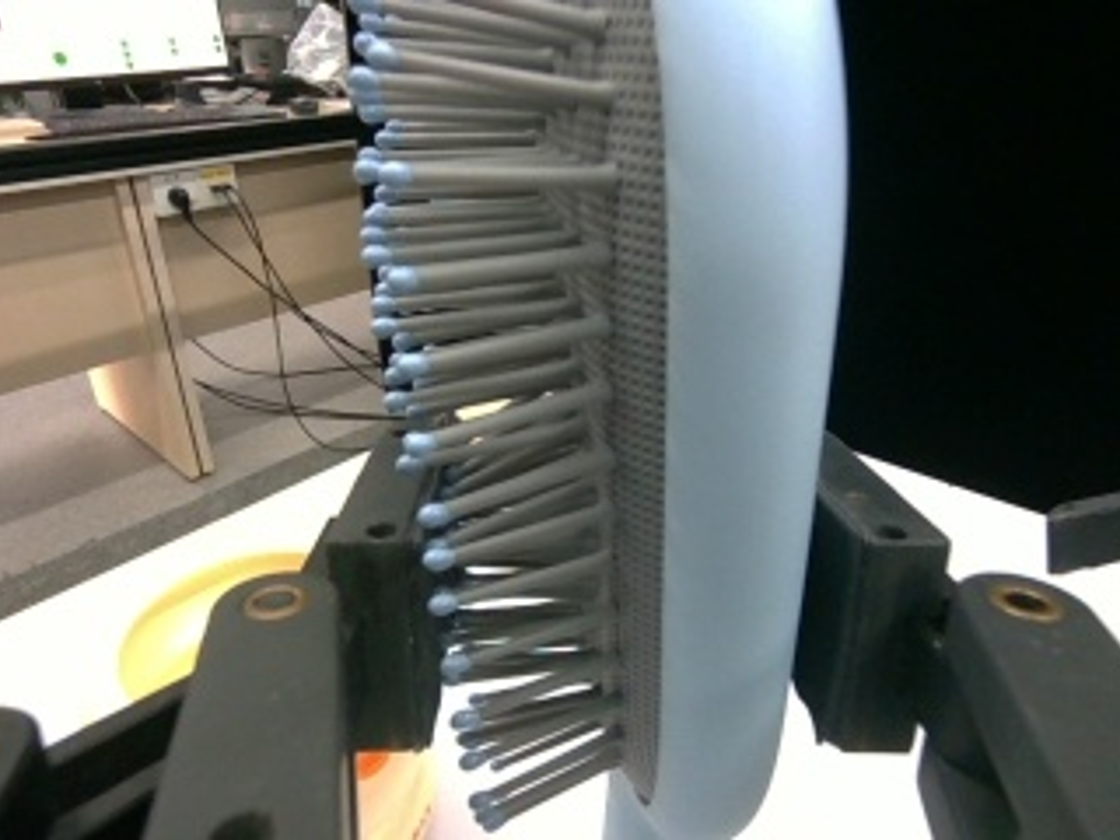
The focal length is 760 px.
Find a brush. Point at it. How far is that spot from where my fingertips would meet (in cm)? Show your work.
Where the fingertips would meet: pixel (608, 464), depth ≈ 11.2 cm
Brush: pixel (603, 166), depth ≈ 6.8 cm
Ahead = object depth − fingertip depth = 6.8 − 11.2 = -4.4 cm
Right of the fingertips ≈ -0.5 cm
Down from the fingertips ≈ -2.9 cm
Distance = √(ahead² + right² + down²) = √((-4.4)² + (-0.5)² + (-2.9)²) = 5.3 cm
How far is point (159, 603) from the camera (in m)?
0.249
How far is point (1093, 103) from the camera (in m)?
0.534
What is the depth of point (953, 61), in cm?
54.8
